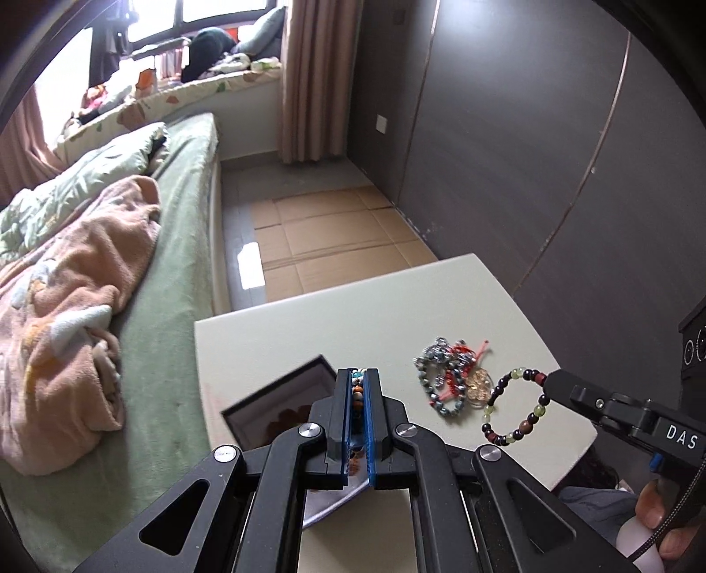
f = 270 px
the surface at 171,221 / the surface at 366,267 distance:
70 centimetres
the surface at 252,165 vs the surface at 366,267 nearer camera:
the surface at 366,267
farther object (the surface at 255,117 | the surface at 350,164):
the surface at 350,164
the surface at 205,213 depth estimate:
58 centimetres
lens-to-surface at 171,221 distance:
42 centimetres
